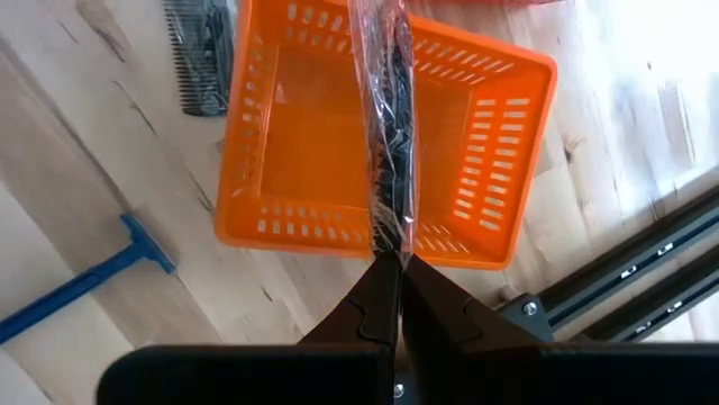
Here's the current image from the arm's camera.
What distance is the dark comb at (202, 51) from the camera at? Use centimeters.
19.9
does pixel (613, 326) sit closer to the lens than pixel (503, 190) does
No.
If I'm looking through this camera, how far away is the orange basket at (294, 146)? Use centimeters.
21.6
Need to know the nearer one: pixel (211, 219) or pixel (394, 54).
pixel (394, 54)
Which is closest to the camera between the blue-handled razor at (79, 284) and pixel (630, 180)?
blue-handled razor at (79, 284)
Measured from the camera, is pixel (220, 271) farther than pixel (400, 215)?
Yes.
Measure how far the orange basket at (294, 146) and pixel (220, 271) are from each other. Use centimeters.
9.3
